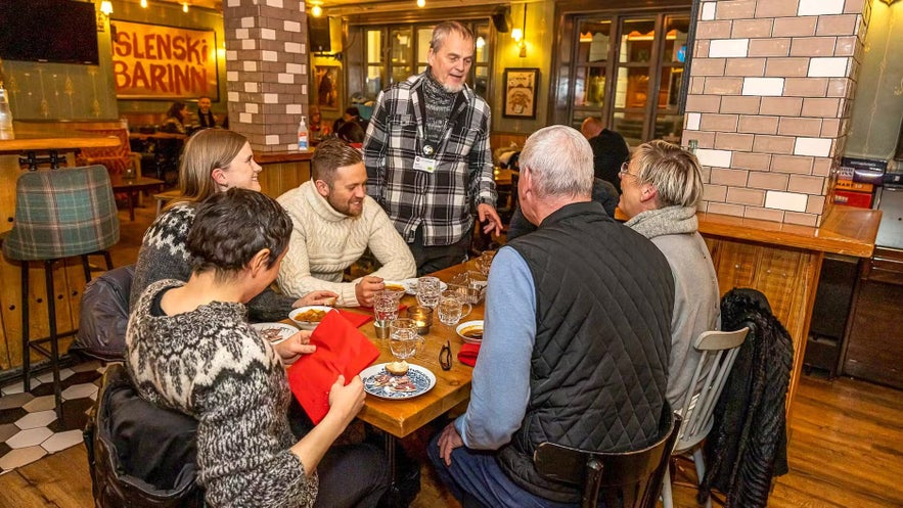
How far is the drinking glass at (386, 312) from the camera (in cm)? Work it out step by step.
Edges: (388, 290), (381, 339)
Physical size ≈ 16.3 cm
Size in the image = sqrt((388 - 381)^2 + (339 - 290)^2) = 49 px
Focal length ≈ 580 px
Depth = focal length * physical size / size in the image = 580 * 16.3 / 49 = 192.9 cm
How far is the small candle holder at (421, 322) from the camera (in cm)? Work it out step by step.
Edges: (421, 306), (421, 335)
Physical size ≈ 10.0 cm
Size in the image = 335 - 306 = 29 px
Depth = focal length * physical size / size in the image = 580 * 10.0 / 29 = 200.0 cm
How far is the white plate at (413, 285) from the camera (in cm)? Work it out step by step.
Edges: (393, 282), (447, 287)
Physical size ≈ 21.9 cm
Size in the image = sqrt((447 - 393)^2 + (287 - 282)^2) = 54 px
Depth = focal length * physical size / size in the image = 580 * 21.9 / 54 = 235.2 cm
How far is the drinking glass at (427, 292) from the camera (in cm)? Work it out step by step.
Edges: (429, 276), (429, 308)
Physical size ≈ 12.0 cm
Size in the image = 308 - 276 = 32 px
Depth = focal length * physical size / size in the image = 580 * 12.0 / 32 = 217.5 cm
